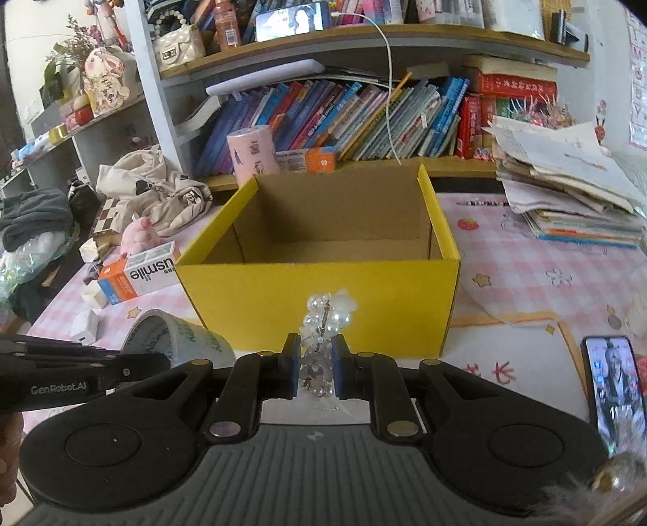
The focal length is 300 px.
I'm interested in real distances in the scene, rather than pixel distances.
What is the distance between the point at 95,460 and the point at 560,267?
493 millimetres

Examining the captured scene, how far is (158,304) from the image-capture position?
0.402 metres

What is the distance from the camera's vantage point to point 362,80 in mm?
510

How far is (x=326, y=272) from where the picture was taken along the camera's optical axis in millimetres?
225

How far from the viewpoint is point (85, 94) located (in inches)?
22.58

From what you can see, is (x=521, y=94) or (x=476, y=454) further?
(x=521, y=94)

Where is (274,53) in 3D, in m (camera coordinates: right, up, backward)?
(-0.082, 0.462, -0.521)

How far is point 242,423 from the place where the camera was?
0.058 meters

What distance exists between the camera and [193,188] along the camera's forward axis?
59.5 centimetres

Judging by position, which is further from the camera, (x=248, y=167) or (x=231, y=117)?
(x=231, y=117)

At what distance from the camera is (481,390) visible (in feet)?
0.220

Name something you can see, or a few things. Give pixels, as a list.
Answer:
- pearly bead bracelet [326, 320]

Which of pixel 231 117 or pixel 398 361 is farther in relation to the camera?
pixel 231 117

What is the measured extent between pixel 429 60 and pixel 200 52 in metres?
0.500

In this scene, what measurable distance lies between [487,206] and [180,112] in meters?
0.700

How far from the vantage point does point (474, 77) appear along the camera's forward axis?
47.8 cm

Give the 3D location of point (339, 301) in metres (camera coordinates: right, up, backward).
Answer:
(0.013, -0.016, -0.150)

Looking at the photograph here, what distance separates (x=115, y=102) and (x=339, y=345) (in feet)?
2.491
